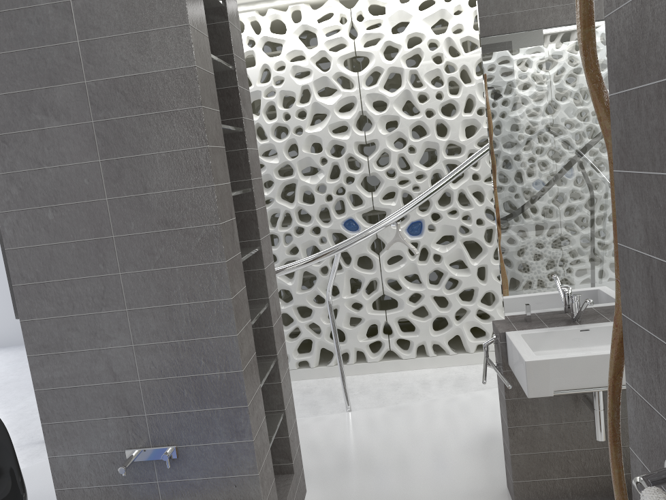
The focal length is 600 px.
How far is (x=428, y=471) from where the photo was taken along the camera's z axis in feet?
10.5

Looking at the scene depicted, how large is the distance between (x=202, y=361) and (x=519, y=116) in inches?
66.3

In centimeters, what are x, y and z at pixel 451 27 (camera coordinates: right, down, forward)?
(93, -174, 473)

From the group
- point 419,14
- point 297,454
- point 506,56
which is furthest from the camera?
point 419,14

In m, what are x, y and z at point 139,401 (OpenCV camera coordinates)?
(-0.71, 0.56, 2.22)

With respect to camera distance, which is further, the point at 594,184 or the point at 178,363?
the point at 594,184

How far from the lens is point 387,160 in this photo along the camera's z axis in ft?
23.5

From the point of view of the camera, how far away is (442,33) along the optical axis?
16.7ft

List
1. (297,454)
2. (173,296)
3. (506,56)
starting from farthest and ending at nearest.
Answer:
(297,454), (506,56), (173,296)

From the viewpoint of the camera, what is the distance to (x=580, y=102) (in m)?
2.61

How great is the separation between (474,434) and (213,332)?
2045 millimetres

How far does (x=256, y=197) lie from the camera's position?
106 inches

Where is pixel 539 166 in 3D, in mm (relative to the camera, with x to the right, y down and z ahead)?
(913, -369, 2662)

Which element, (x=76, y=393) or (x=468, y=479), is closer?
(x=76, y=393)

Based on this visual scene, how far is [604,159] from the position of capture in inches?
104

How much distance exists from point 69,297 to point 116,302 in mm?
178

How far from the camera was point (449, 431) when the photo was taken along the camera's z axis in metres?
3.63

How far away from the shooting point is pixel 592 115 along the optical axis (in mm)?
2608

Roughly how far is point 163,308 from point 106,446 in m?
0.59

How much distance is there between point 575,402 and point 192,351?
1694 mm

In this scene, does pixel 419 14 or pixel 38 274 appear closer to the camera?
pixel 38 274

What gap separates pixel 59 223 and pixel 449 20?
365 cm

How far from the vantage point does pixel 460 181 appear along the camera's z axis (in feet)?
16.2
